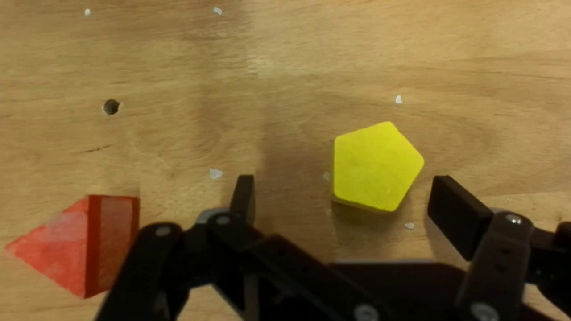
How wide does the hand have to open to take the yellow block seen at (377, 167)?
Options: 19 millimeters | 38 millimeters
Answer: 38 millimeters
How far are the red triangular block seen at (62, 247) and the yellow block seen at (377, 167) from each other?
Options: 217 millimeters | 144 millimeters
Answer: 144 millimeters
